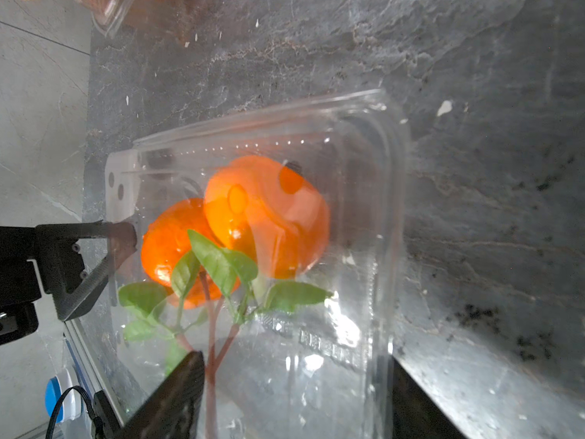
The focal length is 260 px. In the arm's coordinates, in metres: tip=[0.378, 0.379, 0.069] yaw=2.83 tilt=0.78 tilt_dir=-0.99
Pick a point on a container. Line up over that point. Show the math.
Container: at (333, 344)
Going straight down, the gripper lands at: (355, 320)
Offset right in the image ≈ -0.013 m
Offset up in the image ≈ -0.016 m
Image right, in the arm's axes = (cos(yaw), sin(yaw)) = (cos(2.83), sin(2.83)) = (-0.952, 0.307)
Image up, in the arm's axes = (-sin(yaw), cos(yaw)) = (-0.307, -0.952)
Move = offset right × image right + offset up × image up = -0.013 × (-0.952, 0.307) + (-0.016) × (-0.307, -0.952) = (0.017, 0.011) m
Goal = tip + move = (0.378, 0.379) + (0.017, 0.011) = (0.395, 0.390) m
Length of the move = √(0.017² + 0.011²) = 0.02025 m
Lined up already (within 0.02 m)? 0.02025 ≥ 0.02, so no
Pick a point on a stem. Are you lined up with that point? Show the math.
Stem: at (210, 391)
Going straight down, the gripper lands at: (355, 320)
Offset right in the image ≈ -0.017 m
Offset up in the image ≈ -0.005 m
Image right, in the arm's axes = (cos(yaw), sin(yaw)) = (cos(2.83), sin(2.83)) = (-0.952, 0.307)
Image up, in the arm's axes = (-sin(yaw), cos(yaw)) = (-0.307, -0.952)
Move = offset right × image right + offset up × image up = -0.017 × (-0.952, 0.307) + (-0.005) × (-0.307, -0.952) = (0.018, 0.000) m
Goal = tip + move = (0.378, 0.379) + (0.018, 0.000) = (0.396, 0.379) m
Length of the move = √(0.018² + 0.000²) = 0.018 m
Lined up (within 0.02 m)? 0.018 < 0.02, so yes
